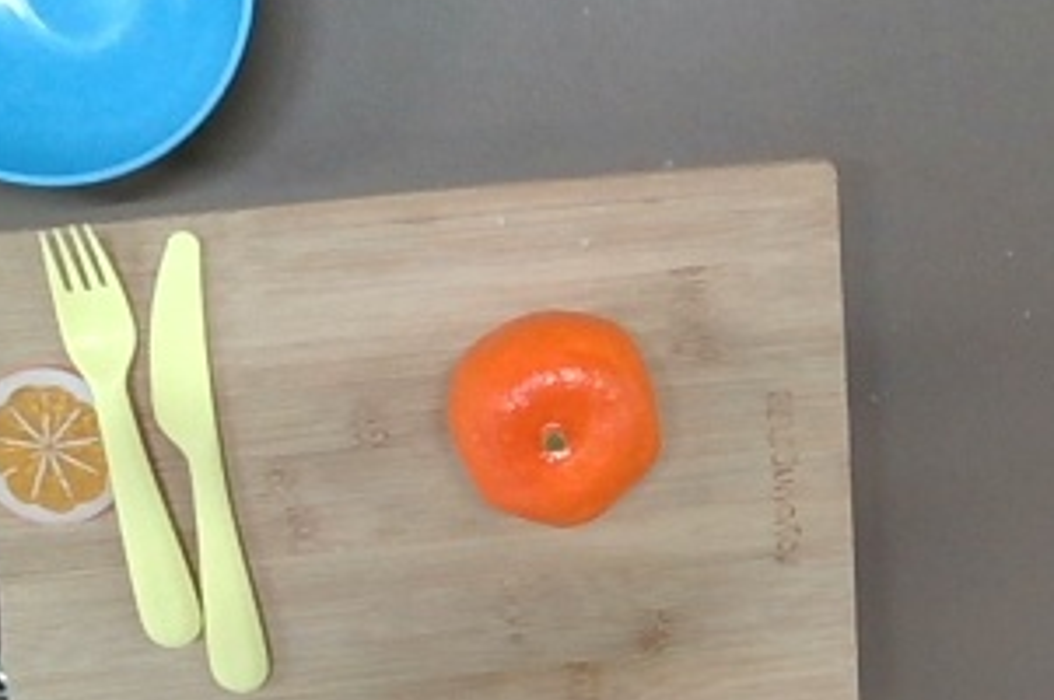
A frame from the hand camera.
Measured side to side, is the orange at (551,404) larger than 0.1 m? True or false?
False
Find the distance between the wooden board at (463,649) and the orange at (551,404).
0.126 m
